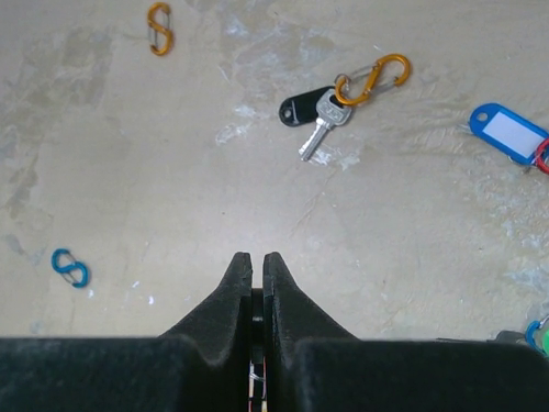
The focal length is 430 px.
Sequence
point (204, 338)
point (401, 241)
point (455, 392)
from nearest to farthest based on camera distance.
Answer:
point (455, 392), point (204, 338), point (401, 241)

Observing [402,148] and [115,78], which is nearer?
[402,148]

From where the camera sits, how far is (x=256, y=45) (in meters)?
0.34

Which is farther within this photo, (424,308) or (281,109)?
(281,109)

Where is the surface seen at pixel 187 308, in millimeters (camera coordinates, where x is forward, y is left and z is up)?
(341, 70, -82)

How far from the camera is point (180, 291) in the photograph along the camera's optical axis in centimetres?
34.6

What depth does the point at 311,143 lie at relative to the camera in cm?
31.2

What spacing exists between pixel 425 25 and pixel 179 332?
0.28m

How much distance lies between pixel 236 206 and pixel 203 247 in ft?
0.14

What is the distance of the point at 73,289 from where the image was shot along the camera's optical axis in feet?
1.31

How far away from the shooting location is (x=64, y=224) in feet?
1.36

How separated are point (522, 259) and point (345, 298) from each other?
10.7cm

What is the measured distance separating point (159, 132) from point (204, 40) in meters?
0.09

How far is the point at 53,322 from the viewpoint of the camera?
0.41 metres

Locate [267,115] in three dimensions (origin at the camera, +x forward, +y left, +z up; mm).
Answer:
(332, 6, 69)

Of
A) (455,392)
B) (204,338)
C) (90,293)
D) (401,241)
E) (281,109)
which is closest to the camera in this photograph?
(455,392)

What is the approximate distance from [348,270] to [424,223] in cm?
5.8

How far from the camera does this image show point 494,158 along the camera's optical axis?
26.2cm

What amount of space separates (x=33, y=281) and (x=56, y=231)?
59 millimetres

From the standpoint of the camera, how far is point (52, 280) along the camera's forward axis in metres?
0.41

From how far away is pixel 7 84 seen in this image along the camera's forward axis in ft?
1.58

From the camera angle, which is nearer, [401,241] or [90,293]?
[401,241]

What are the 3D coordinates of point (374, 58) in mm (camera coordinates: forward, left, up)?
(301, -69, 102)
